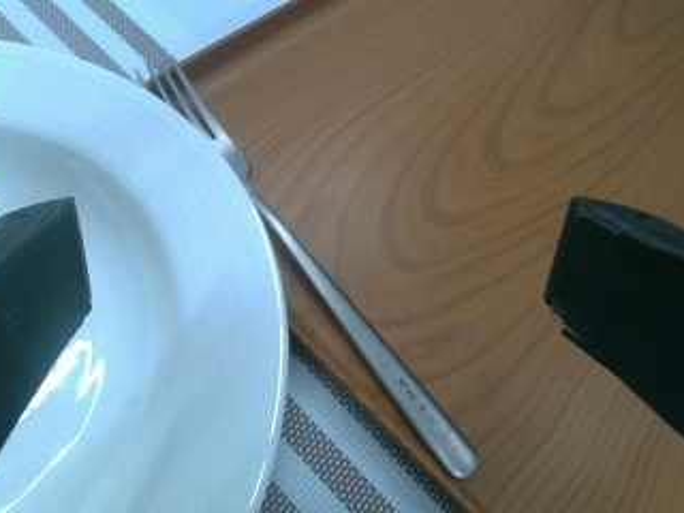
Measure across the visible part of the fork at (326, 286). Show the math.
True size ≈ 19.1 cm
Edge pixels: (160, 73), (473, 474)
Size in the image = √((473 - 160)² + (474 - 73)²) = 509 px
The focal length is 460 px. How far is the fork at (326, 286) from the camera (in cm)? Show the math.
Distance = focal length · true size / size in the image = 460 · 19.1 / 509 = 17.3 cm
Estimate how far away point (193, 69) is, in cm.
20.1
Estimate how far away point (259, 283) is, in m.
0.14
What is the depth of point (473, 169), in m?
0.20
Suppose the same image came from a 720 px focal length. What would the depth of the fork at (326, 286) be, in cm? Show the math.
Distance = focal length · true size / size in the image = 720 · 19.1 / 509 = 27.0 cm
